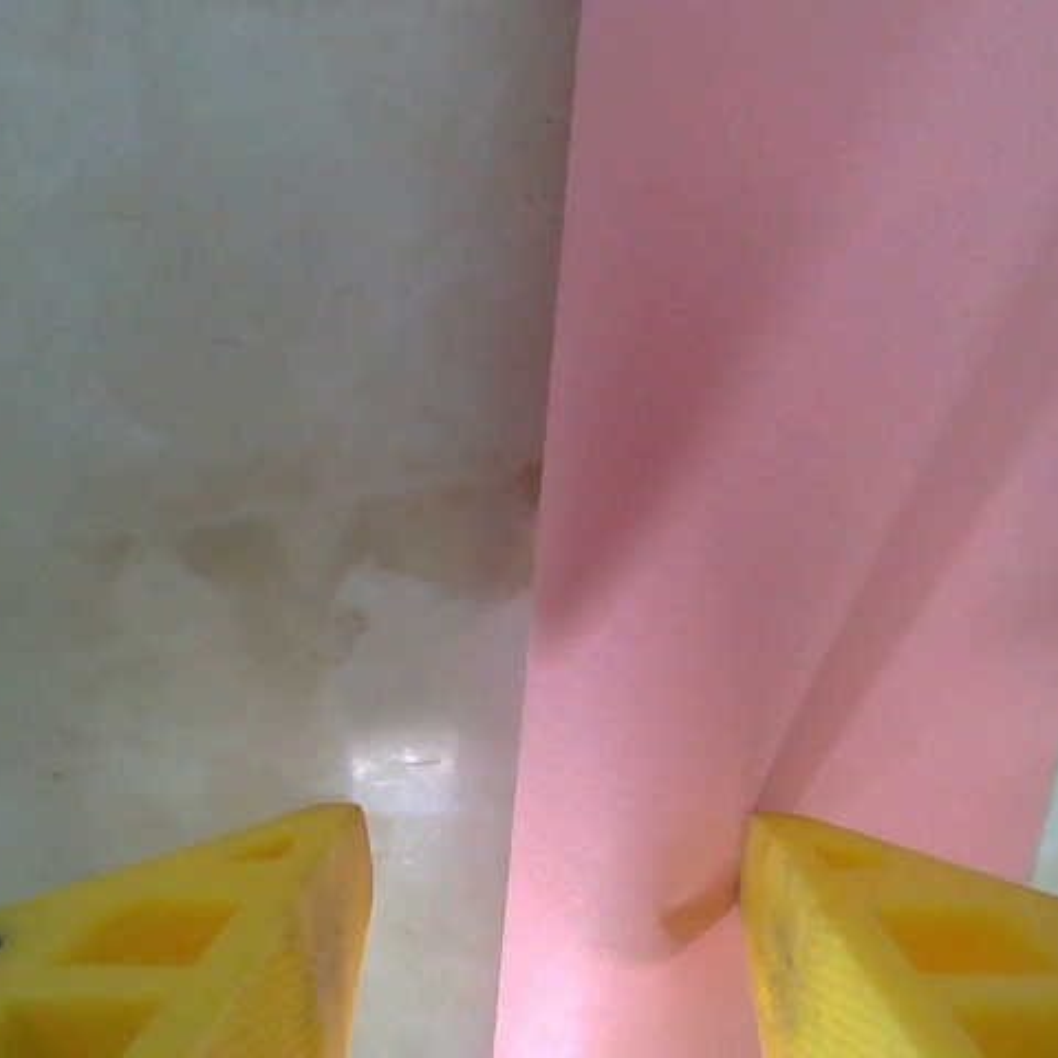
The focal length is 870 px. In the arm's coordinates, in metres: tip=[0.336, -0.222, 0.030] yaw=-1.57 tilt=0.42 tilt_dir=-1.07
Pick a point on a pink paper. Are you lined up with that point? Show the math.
Pink paper: at (884, 241)
Going straight down, the gripper lands at: (513, 783)
Offset right in the image ≈ 0.045 m
Offset up in the image ≈ 0.065 m
Image right, in the arm's axes = (cos(yaw), sin(yaw)) = (cos(-1.57), sin(-1.57)) = (0.001, -1.000)
Image up, in the arm's axes = (-sin(yaw), cos(yaw)) = (1.000, 0.001)
Move = offset right × image right + offset up × image up = 0.045 × (0.001, -1.000) + 0.065 × (1.000, 0.001) = (0.065, -0.045) m
Goal = tip + move = (0.336, -0.222) + (0.065, -0.045) = (0.401, -0.267) m
Distance to move = √(0.065² + (-0.045)²) = 0.079 m
Lined up (within 0.02 m)? 0.079 ≥ 0.02, so no
